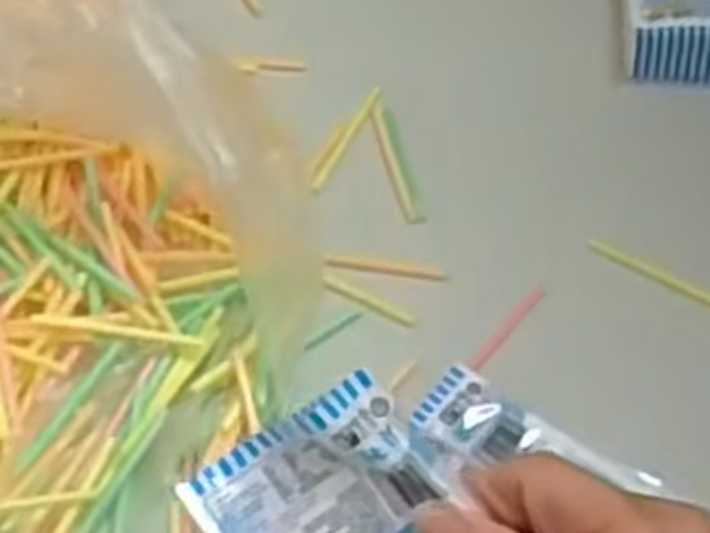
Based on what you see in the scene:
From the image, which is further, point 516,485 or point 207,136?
point 207,136

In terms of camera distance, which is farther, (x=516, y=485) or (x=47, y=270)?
(x=47, y=270)

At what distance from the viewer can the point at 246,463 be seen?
35.7 cm

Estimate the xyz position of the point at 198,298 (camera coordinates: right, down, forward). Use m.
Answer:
(-0.058, 0.012, 0.502)

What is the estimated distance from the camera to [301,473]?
1.164 feet

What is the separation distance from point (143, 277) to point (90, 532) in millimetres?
101

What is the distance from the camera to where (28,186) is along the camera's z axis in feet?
1.74

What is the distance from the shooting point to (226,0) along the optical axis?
61.1cm

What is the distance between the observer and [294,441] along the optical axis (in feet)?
1.16

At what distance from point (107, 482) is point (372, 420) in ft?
0.48

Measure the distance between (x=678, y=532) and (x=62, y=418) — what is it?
0.23 metres

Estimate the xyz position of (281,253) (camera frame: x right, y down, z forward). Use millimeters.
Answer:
(-27, -5, 489)

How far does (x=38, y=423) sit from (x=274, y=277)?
3.74 inches

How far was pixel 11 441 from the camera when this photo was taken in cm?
46.2

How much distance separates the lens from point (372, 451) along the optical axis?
13.50 inches

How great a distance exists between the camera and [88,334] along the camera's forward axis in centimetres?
48.7

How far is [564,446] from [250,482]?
5.54 inches

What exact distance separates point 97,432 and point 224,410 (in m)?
0.04

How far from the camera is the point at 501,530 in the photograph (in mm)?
339

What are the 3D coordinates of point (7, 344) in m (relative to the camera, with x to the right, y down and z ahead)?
(-0.123, 0.028, 0.485)
